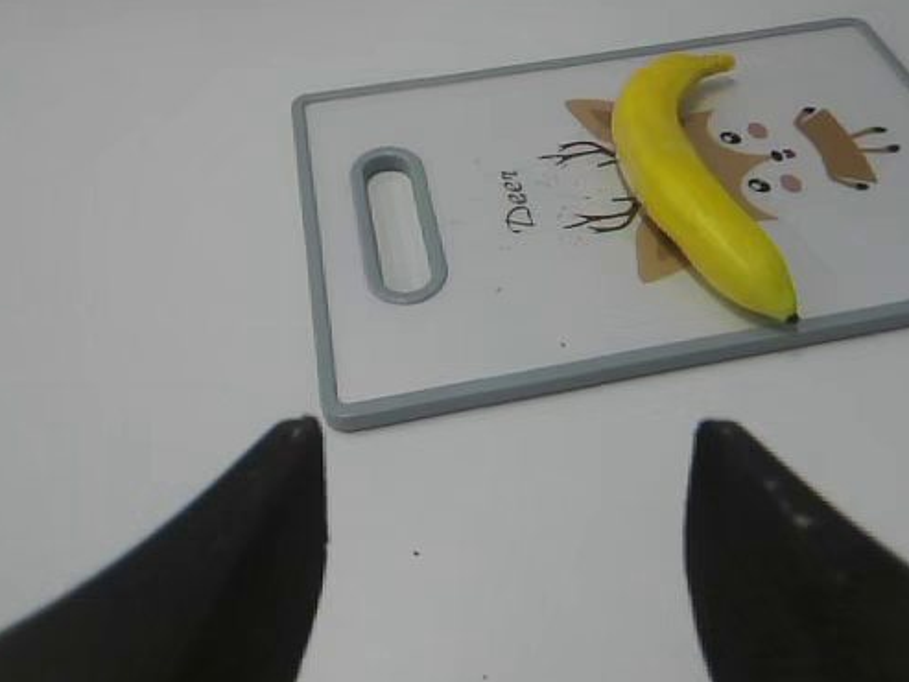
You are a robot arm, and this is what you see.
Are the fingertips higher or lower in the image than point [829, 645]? Higher
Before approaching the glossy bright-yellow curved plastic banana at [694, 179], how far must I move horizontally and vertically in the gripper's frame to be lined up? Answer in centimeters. Right by 9.6 cm / down by 5.0 cm
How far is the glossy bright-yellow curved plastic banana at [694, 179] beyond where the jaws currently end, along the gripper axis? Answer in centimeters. Roughly 32.3 cm
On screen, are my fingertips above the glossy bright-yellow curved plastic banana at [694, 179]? No
